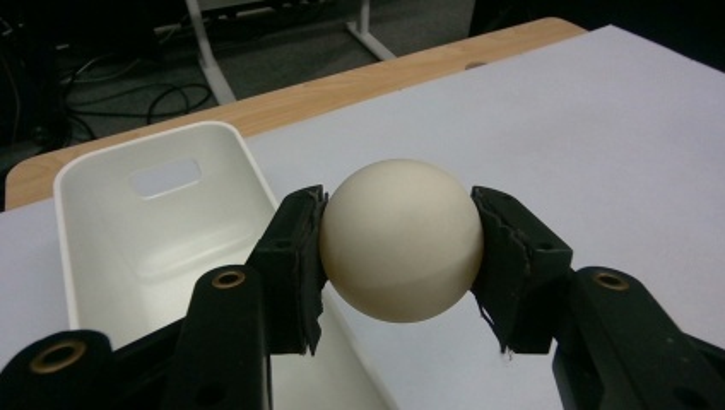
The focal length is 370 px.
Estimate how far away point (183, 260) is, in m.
0.270
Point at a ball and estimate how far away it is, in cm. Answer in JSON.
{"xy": [400, 231], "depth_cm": 8.3}
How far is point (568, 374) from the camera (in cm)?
6.8
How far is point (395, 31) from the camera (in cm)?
190.0
